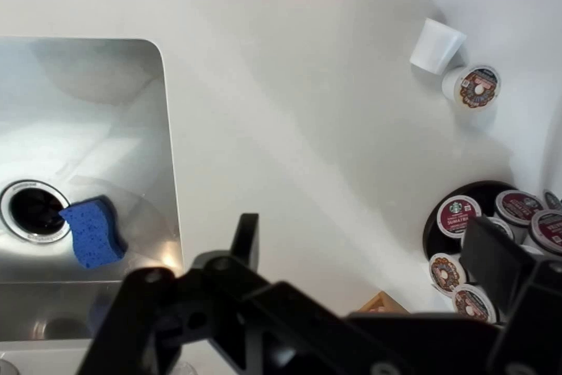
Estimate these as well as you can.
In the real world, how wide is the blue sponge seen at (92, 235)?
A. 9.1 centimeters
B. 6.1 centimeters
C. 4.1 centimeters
B.

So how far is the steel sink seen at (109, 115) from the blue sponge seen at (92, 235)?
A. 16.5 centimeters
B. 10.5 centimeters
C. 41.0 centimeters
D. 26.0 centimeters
A.

